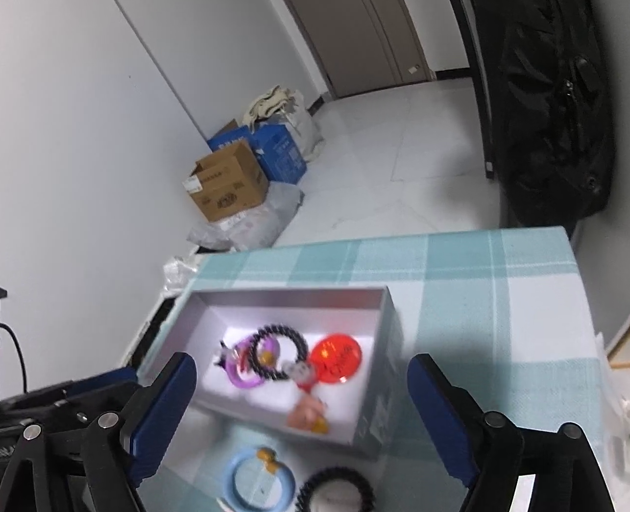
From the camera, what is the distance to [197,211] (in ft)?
3.986

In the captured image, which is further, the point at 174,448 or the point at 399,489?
the point at 174,448

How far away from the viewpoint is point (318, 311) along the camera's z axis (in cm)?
22.1

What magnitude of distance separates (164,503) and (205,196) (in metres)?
1.070

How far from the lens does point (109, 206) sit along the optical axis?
2.837 ft

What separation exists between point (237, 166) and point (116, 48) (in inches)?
29.77

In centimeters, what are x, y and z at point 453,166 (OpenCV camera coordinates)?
(53.9, -35.2, 105.0)

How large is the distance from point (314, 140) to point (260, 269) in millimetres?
1386

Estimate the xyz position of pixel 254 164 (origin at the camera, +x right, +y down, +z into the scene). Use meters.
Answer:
(-0.232, -0.359, 1.124)

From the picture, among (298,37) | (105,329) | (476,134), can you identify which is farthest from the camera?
(298,37)

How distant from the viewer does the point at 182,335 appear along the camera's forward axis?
24.4cm

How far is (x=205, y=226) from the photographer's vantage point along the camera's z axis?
44.92 inches

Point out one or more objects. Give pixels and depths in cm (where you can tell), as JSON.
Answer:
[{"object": "black bead bracelet", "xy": [278, 353]}, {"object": "open silver box", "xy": [286, 299], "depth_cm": 22.4}, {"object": "light blue ring bracelet", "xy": [259, 485]}, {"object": "red round charm", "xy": [337, 357], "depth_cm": 21.8}, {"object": "purple ring bracelet", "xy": [244, 377]}]

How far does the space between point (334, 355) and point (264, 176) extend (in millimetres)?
1068

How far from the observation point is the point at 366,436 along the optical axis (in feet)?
0.442

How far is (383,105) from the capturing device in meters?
1.811

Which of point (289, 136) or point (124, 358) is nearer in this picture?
point (124, 358)

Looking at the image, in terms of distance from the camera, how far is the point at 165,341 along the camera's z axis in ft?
0.746
